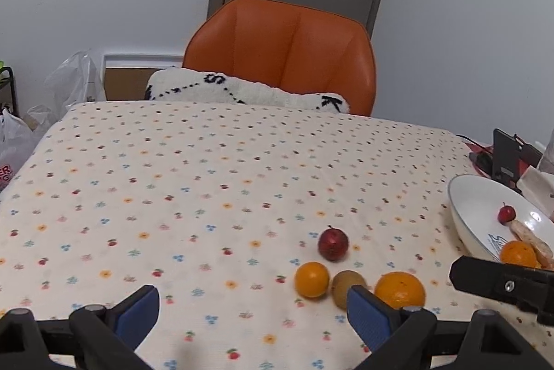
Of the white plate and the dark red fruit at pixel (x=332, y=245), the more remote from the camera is the white plate.
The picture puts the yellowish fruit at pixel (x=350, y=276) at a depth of 23 cm.
